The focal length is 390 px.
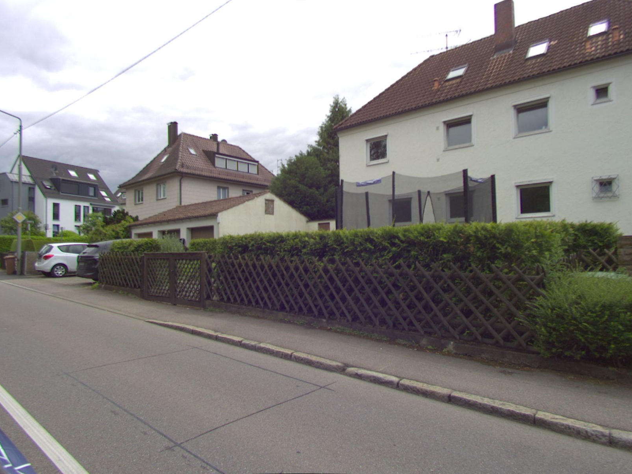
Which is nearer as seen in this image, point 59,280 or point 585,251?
point 585,251

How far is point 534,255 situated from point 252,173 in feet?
105

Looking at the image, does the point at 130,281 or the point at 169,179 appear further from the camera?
the point at 169,179

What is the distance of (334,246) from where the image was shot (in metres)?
7.13

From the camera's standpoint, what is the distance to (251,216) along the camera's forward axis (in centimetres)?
1900

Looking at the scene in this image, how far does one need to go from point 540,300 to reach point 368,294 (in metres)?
2.58

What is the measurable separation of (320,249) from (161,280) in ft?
24.4

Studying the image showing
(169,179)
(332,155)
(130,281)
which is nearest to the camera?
(130,281)

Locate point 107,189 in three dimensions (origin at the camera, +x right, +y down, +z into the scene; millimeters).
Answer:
(-33384, -7380, 61929)

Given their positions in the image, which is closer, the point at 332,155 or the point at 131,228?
the point at 131,228

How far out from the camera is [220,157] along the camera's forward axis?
32907 mm

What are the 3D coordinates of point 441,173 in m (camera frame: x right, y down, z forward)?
(5.04, -2.50, 16.00)

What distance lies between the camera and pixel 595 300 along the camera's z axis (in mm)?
4376

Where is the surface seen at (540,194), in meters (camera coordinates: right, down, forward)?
(9.77, -1.79, 17.47)

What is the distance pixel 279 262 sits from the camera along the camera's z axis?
26.1ft

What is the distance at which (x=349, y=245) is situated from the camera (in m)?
6.97

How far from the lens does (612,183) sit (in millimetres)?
12543

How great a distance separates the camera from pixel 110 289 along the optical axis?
40.9ft

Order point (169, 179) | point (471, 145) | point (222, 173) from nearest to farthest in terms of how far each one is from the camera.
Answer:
point (471, 145) → point (169, 179) → point (222, 173)

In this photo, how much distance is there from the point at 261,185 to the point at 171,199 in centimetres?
827

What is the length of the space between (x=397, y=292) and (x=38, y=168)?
63.6 meters

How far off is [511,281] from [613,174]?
1001 centimetres

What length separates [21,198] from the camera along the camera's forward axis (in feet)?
166
